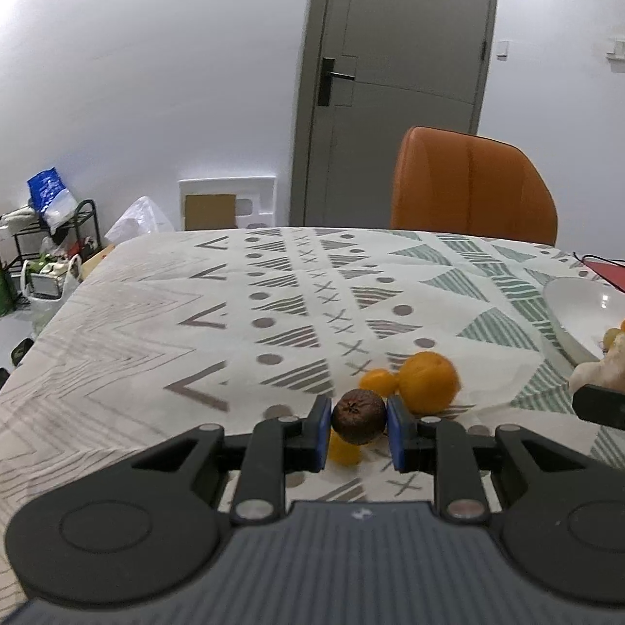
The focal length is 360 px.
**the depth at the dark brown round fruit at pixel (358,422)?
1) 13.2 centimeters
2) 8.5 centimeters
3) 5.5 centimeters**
1

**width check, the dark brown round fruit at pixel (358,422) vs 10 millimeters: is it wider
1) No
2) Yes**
2

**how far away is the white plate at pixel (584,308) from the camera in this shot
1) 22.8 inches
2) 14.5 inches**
2

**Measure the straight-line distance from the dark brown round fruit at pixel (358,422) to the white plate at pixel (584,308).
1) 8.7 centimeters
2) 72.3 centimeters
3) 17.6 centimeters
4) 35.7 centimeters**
4

